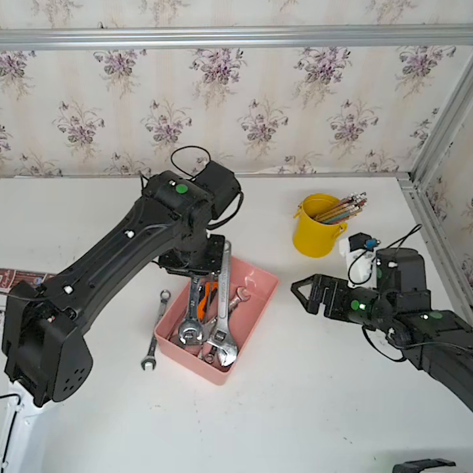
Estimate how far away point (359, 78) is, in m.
1.078
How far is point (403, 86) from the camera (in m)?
1.089
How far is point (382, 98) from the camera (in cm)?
110.9
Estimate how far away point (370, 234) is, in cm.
80.3
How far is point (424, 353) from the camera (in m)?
0.601
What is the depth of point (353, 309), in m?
0.750
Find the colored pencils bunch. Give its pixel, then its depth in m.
(345, 209), 0.963 m
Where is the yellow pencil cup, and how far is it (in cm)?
(309, 234), 100.4 cm
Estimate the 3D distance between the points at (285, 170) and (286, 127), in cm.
13.7
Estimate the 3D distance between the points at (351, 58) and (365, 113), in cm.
16.3
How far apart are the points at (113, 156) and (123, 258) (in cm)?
70.9
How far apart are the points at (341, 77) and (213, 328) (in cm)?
62.3
